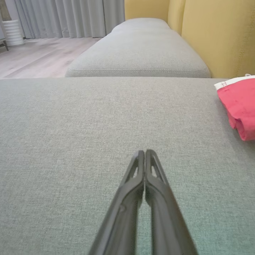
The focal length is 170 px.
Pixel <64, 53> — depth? 248.1 centimeters.
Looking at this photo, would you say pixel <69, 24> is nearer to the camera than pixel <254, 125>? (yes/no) No.
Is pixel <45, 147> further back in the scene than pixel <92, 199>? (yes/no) Yes.
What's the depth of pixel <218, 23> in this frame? 65.5 centimeters.
